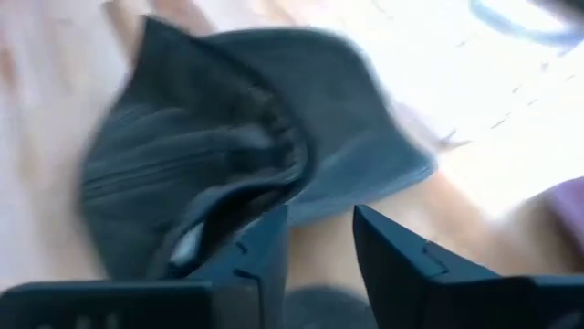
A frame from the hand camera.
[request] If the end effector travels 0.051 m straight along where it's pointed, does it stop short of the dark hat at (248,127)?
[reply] Yes
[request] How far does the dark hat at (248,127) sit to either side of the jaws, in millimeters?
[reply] Left: 47 mm
